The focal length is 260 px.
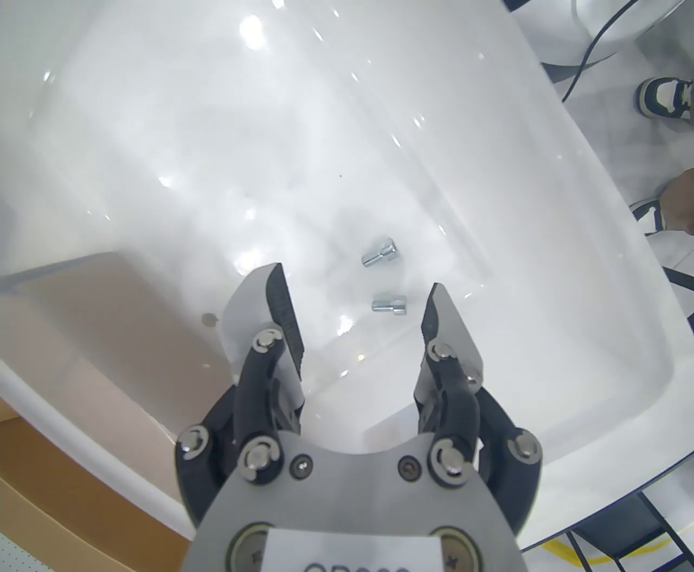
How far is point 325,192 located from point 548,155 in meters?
0.13

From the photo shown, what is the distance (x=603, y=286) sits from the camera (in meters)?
0.16

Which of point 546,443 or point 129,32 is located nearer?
point 129,32

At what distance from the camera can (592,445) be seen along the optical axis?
0.21 m

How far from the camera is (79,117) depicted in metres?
0.14

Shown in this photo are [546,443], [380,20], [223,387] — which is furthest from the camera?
[546,443]

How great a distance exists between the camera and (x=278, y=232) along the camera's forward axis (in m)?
0.16

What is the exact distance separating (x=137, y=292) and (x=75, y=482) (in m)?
0.21

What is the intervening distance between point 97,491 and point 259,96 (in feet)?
1.16

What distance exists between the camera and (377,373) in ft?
0.64

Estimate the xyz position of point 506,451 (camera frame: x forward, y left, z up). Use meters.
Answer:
(0.067, -0.043, -0.044)

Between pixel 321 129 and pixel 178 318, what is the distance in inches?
6.03

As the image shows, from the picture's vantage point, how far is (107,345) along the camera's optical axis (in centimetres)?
12.7

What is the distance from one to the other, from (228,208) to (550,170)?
0.616 feet

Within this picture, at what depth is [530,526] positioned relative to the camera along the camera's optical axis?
256 millimetres

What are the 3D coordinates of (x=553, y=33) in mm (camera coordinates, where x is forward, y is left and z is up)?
(336, -309, 377)

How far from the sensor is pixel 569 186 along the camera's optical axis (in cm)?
14.2

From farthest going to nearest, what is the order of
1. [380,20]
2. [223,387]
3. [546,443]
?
1. [546,443]
2. [223,387]
3. [380,20]

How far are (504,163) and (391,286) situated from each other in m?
0.09

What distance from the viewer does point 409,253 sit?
0.16m

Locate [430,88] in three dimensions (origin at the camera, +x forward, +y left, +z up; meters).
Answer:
(0.130, -0.044, 0.103)

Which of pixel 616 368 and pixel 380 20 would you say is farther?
pixel 616 368
